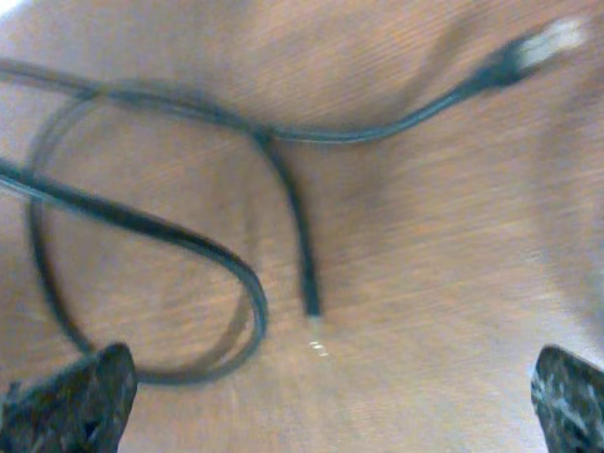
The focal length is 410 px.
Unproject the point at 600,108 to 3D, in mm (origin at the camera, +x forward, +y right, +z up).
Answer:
(151, 118, 47)

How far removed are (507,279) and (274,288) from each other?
106 millimetres

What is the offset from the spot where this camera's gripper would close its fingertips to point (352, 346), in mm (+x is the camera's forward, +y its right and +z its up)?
(91, 16, -21)

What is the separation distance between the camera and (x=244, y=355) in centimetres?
20.6

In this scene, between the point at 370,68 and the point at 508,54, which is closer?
the point at 508,54

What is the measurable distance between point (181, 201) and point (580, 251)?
0.619ft

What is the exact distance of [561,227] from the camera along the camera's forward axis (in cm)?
15.5

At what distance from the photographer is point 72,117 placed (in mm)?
254

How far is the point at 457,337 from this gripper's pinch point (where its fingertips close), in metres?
0.096

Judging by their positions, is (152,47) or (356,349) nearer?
(356,349)

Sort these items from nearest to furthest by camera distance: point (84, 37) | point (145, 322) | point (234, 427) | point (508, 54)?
point (508, 54)
point (234, 427)
point (145, 322)
point (84, 37)

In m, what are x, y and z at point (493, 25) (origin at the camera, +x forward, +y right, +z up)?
(0.166, 0.082, 0.085)

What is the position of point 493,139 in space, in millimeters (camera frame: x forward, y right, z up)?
(165, 81, 37)

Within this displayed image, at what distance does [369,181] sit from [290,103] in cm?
5.6

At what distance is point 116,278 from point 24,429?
0.183m

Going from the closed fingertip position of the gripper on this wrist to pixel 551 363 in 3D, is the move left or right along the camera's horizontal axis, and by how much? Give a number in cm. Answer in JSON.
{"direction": "right", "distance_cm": 4.6}

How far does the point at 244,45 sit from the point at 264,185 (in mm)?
73

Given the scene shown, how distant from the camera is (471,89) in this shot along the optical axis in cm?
16.9

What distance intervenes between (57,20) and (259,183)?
0.175 metres

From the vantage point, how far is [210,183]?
217 millimetres

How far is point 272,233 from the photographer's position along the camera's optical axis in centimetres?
20.3

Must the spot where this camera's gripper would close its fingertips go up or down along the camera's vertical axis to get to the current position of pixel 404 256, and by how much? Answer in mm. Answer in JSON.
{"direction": "up", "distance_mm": 21}

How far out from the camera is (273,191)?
0.666 feet

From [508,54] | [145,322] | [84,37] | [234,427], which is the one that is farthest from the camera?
[84,37]

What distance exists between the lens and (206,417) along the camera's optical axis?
0.701 ft

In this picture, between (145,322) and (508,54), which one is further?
(145,322)

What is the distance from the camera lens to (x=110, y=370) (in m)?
0.088
